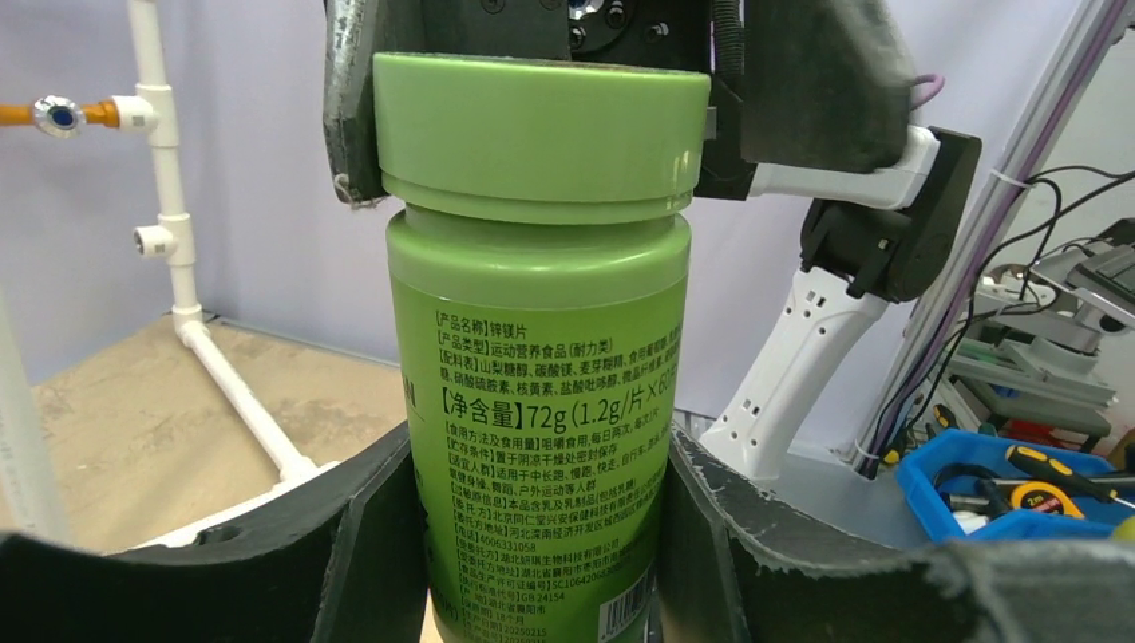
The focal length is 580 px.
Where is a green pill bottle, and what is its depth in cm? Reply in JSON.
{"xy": [541, 153], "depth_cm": 6.7}
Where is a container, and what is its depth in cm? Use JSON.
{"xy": [956, 448], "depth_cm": 72.7}
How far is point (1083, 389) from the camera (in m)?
1.114
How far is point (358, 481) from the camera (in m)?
0.094
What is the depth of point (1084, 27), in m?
0.558
